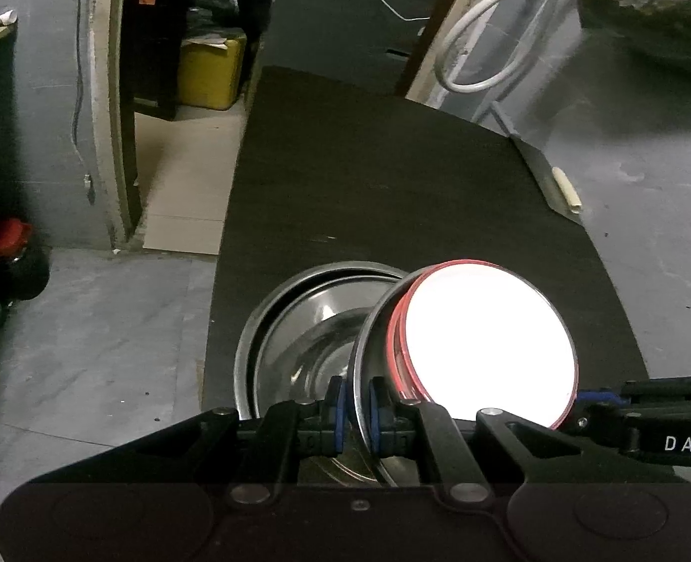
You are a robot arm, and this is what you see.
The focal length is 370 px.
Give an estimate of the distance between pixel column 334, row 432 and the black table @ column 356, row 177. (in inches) 11.5 in.
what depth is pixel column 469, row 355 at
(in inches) 5.4 in.
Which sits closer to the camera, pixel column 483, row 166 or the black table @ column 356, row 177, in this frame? The black table @ column 356, row 177.
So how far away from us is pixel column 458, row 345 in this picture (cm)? 14.0 cm.
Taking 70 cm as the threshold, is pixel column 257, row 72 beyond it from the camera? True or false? True.
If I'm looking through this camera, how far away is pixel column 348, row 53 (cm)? 100.6 cm.
